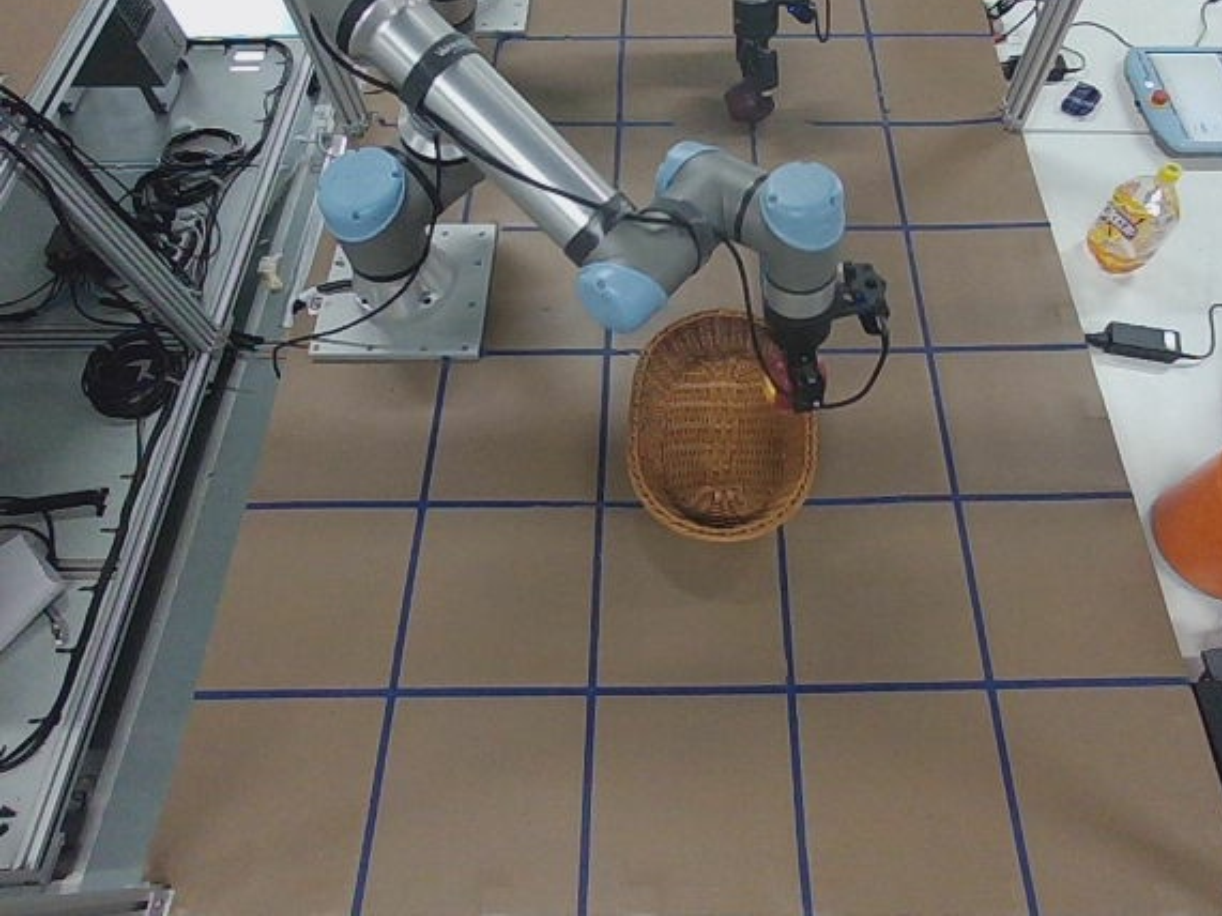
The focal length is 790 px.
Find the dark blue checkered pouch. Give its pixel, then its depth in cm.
(1081, 99), 152.2 cm
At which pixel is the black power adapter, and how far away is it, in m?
(1156, 343), 1.248 m
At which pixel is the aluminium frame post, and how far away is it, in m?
(1051, 46), 1.262 m
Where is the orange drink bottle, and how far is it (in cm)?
(1139, 215), 124.6 cm
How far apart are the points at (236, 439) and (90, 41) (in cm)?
93.2
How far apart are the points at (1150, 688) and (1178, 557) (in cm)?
21.3
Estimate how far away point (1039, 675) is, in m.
0.949
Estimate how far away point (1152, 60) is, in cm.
156.1
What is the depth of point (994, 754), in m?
0.906
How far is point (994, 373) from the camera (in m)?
1.153
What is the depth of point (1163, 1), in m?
1.706
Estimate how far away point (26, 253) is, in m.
2.096
